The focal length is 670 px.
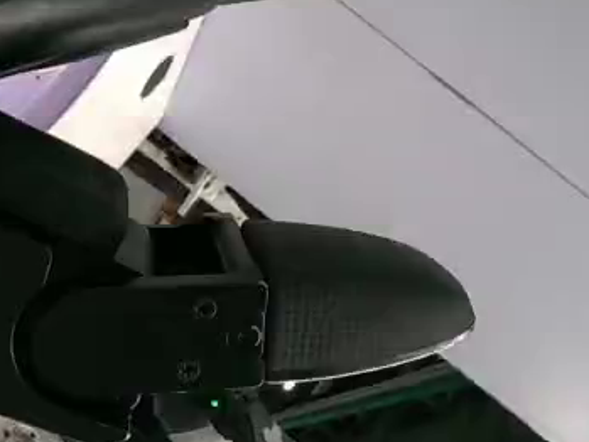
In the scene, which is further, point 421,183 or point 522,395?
point 522,395

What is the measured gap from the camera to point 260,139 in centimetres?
82.9

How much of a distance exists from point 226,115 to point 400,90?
0.835 feet

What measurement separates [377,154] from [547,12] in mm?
255

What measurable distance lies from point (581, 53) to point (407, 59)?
15.3cm

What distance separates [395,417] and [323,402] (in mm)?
469

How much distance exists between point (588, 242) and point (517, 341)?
214 mm

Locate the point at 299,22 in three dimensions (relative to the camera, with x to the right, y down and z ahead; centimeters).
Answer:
(0.5, -20.2, 66.7)

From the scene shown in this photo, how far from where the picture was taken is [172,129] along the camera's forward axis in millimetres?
913

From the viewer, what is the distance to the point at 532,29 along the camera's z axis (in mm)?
550

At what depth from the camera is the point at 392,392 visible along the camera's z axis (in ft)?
13.81

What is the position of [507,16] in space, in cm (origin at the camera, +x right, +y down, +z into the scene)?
(17.5, -17.0, 55.2)

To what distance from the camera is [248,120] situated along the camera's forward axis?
2.679 ft

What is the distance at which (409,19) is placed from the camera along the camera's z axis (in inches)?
23.62

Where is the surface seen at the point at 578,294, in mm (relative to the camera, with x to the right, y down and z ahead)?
(301, 78, 741)

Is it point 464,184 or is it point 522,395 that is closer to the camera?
point 464,184

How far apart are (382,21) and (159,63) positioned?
0.791 ft

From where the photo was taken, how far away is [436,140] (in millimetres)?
687

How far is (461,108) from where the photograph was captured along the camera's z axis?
64.3cm

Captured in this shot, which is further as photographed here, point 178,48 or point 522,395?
point 522,395

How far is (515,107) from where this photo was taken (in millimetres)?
611
